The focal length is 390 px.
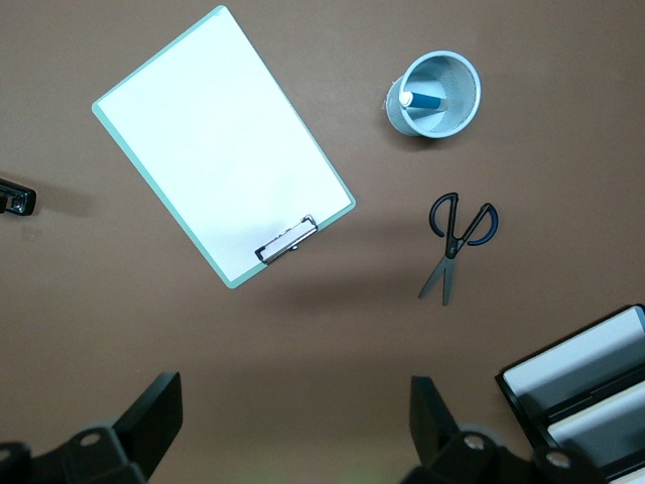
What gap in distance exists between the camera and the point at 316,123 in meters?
0.520

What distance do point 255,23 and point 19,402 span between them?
666 mm

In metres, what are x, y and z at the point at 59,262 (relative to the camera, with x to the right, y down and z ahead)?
(-0.383, 0.027, 0.558)

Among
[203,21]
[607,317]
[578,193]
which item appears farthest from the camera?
[607,317]

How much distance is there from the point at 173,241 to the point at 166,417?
451mm

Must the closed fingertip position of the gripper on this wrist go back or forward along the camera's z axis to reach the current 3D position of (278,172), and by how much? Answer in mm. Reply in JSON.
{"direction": "forward", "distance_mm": 368}

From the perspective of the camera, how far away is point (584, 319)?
581 mm

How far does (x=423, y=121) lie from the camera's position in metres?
0.513

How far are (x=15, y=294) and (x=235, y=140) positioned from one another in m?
0.400

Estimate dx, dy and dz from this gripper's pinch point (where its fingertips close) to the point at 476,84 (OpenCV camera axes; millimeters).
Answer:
(177, -235, 262)

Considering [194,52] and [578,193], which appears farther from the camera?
[578,193]

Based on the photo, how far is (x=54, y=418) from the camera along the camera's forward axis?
61.2 cm

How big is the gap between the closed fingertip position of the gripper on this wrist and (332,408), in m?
0.491

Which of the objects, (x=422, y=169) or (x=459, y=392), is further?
(x=459, y=392)

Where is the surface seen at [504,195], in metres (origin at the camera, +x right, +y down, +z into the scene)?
(0.250, -0.068, 0.542)

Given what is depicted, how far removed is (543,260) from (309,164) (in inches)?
14.32

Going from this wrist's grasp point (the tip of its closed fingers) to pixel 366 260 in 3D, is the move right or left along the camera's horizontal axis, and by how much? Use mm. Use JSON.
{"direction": "right", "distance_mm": 70}

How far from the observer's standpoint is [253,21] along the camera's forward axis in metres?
0.493

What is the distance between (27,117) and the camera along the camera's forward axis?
1.692 ft

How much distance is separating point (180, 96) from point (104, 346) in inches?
15.19

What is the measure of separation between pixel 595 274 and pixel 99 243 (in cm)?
72.0

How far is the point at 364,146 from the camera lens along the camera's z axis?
527 millimetres

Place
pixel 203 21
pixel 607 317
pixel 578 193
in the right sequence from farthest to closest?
pixel 607 317, pixel 578 193, pixel 203 21

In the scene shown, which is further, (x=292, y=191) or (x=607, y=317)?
(x=607, y=317)

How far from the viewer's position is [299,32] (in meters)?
0.496

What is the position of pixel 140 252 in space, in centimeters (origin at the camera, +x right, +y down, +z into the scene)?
(-26.4, 1.3, 55.6)

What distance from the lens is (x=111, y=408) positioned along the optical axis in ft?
1.998
